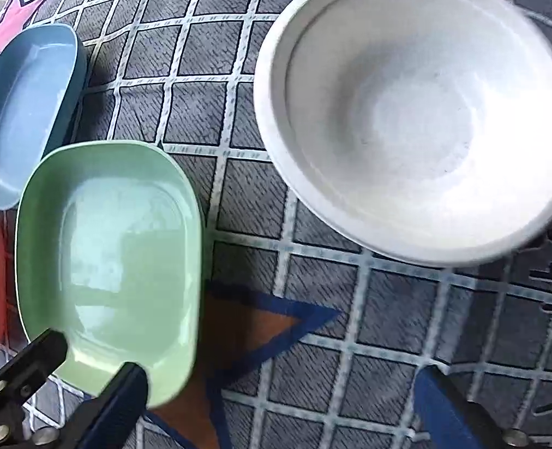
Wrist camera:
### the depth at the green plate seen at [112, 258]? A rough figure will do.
approx. 18 cm

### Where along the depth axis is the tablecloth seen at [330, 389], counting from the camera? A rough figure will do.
approx. 15 cm

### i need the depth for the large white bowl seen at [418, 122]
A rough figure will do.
approx. 14 cm

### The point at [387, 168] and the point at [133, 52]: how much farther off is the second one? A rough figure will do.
approx. 5 cm

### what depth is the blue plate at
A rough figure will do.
approx. 22 cm

